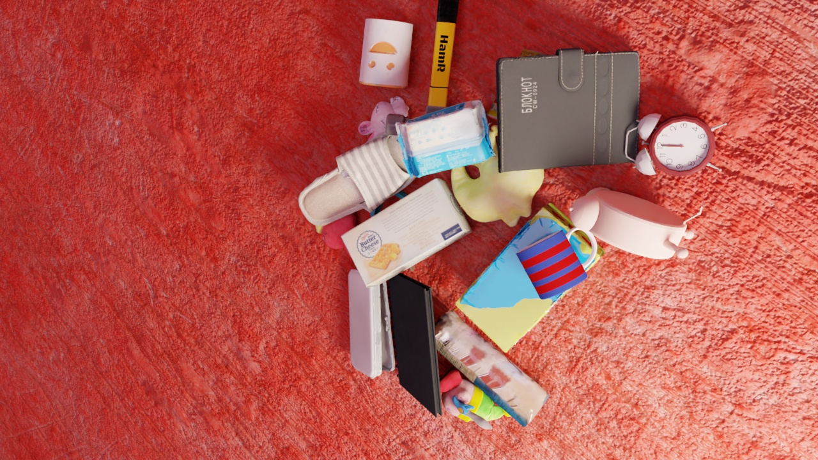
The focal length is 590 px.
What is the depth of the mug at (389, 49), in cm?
98.5
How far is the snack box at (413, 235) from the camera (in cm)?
102.4
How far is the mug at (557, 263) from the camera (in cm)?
84.9
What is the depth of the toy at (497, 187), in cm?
94.9
